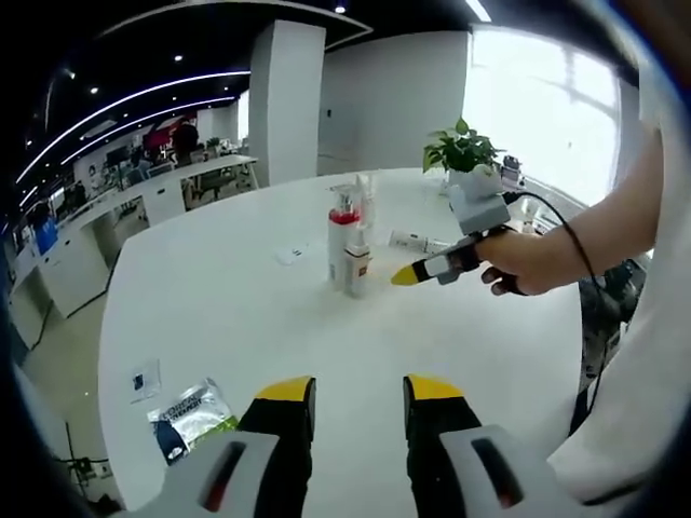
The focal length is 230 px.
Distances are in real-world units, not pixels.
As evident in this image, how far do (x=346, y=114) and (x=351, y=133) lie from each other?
32.0 cm

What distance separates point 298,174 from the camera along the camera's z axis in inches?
101.97

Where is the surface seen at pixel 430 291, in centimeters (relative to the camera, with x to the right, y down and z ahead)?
(13.0, 3.2, 38.9)

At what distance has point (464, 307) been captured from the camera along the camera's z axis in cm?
36.0

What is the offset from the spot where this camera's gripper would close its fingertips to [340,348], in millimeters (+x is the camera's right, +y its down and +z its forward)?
(-18, 46, 163)

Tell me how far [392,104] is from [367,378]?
3006 mm

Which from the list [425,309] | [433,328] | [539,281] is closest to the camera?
[539,281]

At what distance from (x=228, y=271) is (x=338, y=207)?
26.1cm

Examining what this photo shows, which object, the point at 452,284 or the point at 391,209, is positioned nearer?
the point at 452,284

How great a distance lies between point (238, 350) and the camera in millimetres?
267

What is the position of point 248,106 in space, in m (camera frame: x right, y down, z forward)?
(-1.374, -2.139, 2.080)

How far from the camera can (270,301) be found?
1.137ft

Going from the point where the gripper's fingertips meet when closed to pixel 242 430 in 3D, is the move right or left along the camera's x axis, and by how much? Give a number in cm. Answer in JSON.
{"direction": "left", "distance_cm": 3.7}

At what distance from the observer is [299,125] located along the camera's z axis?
2.213 m

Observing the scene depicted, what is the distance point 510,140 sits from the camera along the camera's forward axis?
5.175ft

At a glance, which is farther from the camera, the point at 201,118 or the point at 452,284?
the point at 201,118

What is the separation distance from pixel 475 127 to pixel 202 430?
272.2cm

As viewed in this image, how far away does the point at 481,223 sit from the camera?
23.0cm

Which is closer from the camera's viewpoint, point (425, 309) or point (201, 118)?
point (425, 309)

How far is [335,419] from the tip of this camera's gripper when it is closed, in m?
0.136

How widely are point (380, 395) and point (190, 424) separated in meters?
0.231

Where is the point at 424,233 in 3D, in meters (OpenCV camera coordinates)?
(0.181, -0.107, 0.582)

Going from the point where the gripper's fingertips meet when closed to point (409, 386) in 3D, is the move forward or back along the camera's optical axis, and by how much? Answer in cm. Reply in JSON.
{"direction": "back", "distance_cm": 2.9}

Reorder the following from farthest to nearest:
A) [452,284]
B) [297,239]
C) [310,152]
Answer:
[310,152], [297,239], [452,284]

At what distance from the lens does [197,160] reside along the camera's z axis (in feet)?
7.113

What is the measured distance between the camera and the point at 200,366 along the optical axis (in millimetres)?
234

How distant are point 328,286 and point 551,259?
0.329 m
